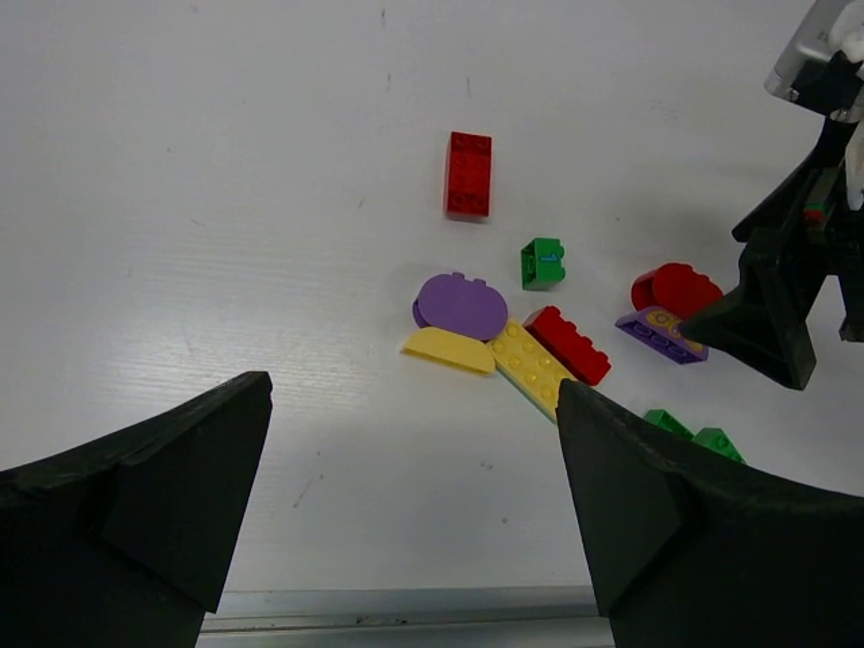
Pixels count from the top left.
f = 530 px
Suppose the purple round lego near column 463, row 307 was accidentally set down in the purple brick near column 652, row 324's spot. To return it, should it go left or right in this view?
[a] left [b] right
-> a
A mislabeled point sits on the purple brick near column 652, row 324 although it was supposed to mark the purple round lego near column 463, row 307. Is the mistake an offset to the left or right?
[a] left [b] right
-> b
